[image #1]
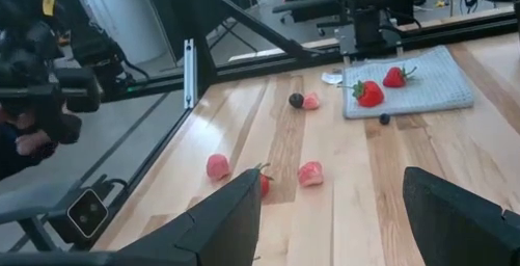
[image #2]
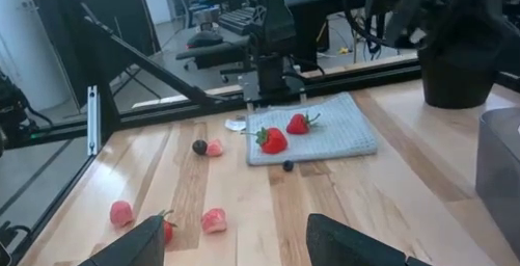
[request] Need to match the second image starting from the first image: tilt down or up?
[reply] up
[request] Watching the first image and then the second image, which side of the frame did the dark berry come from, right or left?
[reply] right
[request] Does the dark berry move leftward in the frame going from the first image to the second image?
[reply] yes
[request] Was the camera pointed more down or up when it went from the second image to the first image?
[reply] down
